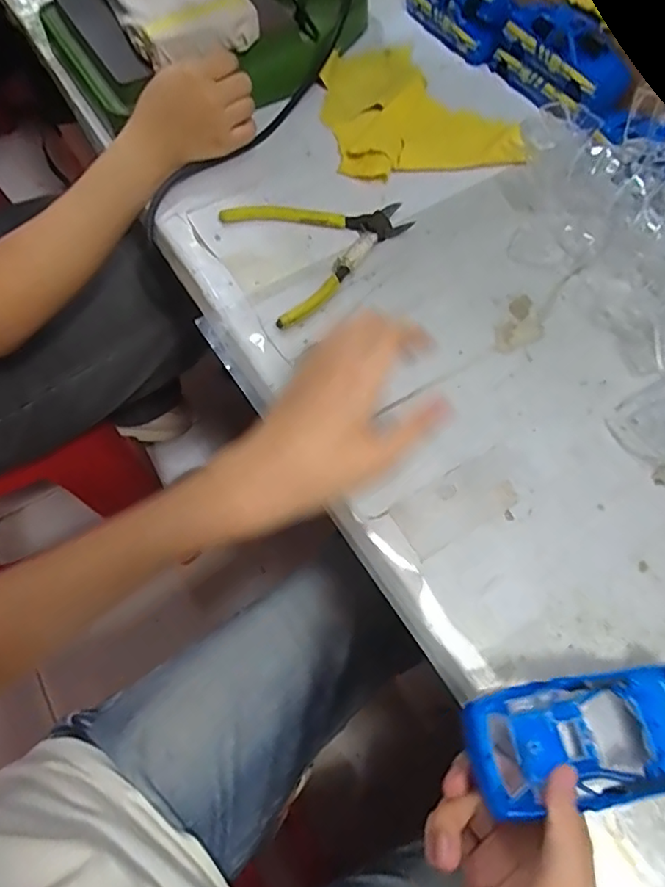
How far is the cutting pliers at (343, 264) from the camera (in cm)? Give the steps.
Edges: (220, 221), (414, 222)
Actual span across the line of sight: about 15.4 cm
Span in the image = sqrt((414 - 220)^2 + (222 - 221)^2) = 194 px
Focal length: about 560 px
Depth = focal length * actual span / span in the image = 560 * 15.4 / 194 = 44.5 cm
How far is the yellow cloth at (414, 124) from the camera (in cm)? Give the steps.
Edges: (338, 151), (521, 128)
Actual span across the line of sight: about 17.3 cm
Span in the image = sqrt((521 - 338)^2 + (151 - 128)^2) = 184 px
Depth = focal length * actual span / span in the image = 560 * 17.3 / 184 = 52.7 cm
